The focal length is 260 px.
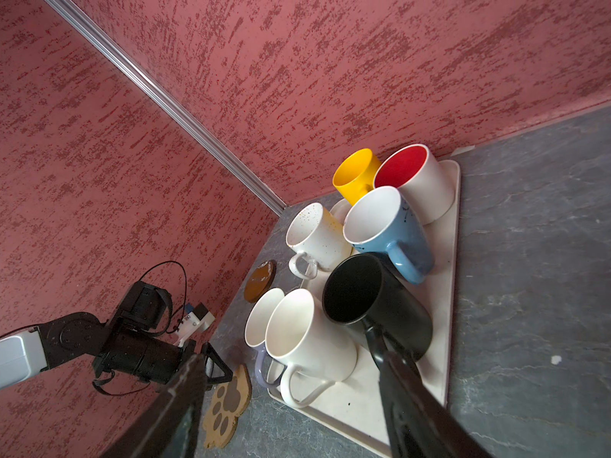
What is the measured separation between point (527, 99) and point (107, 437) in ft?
3.292

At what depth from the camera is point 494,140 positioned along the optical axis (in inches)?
16.36

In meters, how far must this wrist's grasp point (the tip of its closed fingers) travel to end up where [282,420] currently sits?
0.340

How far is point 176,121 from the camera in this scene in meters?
0.732

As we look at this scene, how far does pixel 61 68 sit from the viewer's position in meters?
0.579

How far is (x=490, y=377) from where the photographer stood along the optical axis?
0.790 ft

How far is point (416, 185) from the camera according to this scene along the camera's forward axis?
0.342 metres

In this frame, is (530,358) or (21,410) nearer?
(530,358)

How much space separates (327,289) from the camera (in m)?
0.307

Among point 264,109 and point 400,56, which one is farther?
point 264,109

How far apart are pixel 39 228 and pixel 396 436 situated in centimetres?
77.0

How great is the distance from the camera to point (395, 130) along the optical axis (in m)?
0.485

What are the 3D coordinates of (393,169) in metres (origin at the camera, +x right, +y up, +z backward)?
(0.135, 0.087, -0.409)

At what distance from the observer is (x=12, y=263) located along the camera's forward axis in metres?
0.504

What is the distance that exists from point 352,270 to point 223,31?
474mm

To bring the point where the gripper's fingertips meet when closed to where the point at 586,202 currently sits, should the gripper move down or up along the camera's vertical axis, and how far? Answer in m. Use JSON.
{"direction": "up", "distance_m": 0.072}

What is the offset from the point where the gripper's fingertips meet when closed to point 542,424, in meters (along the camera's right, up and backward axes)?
(0.182, -0.087, -0.110)

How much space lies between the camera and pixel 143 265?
65.0 centimetres

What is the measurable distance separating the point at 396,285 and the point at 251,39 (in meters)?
0.464

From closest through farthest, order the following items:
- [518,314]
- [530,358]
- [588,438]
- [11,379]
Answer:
[588,438], [530,358], [518,314], [11,379]

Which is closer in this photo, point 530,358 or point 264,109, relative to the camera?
point 530,358

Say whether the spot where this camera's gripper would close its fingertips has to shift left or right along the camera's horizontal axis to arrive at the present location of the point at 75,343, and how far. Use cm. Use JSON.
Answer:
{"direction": "left", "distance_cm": 31.7}

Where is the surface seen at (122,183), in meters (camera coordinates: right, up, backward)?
(-0.477, 0.112, -0.637)

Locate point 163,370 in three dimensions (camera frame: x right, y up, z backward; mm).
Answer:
(-235, -218, -414)

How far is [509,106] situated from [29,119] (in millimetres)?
931

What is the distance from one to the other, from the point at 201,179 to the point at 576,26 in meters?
0.773

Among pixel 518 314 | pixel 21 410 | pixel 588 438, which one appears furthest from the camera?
pixel 21 410
